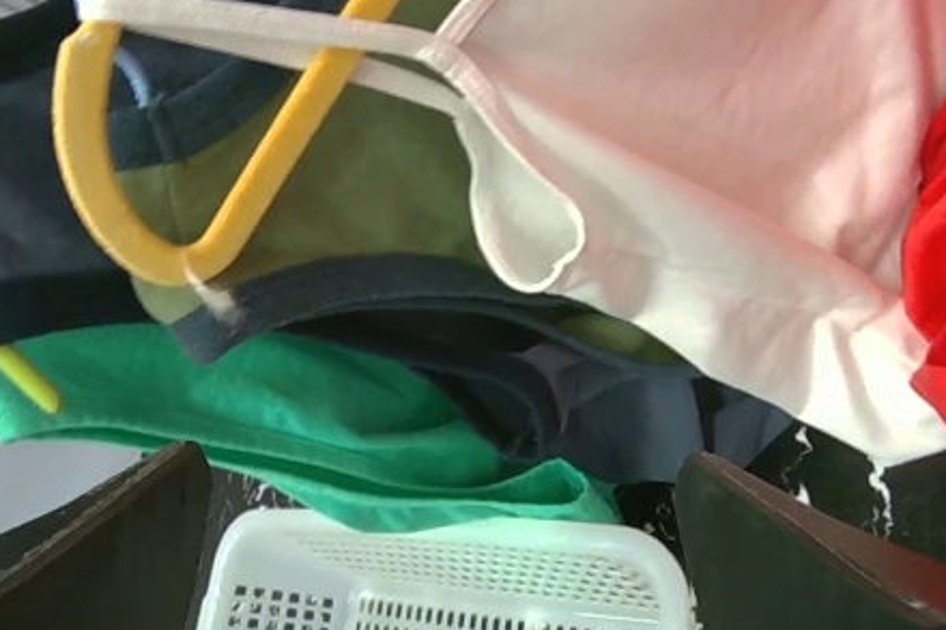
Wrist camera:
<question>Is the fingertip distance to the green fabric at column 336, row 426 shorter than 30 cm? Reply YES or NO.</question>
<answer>YES</answer>
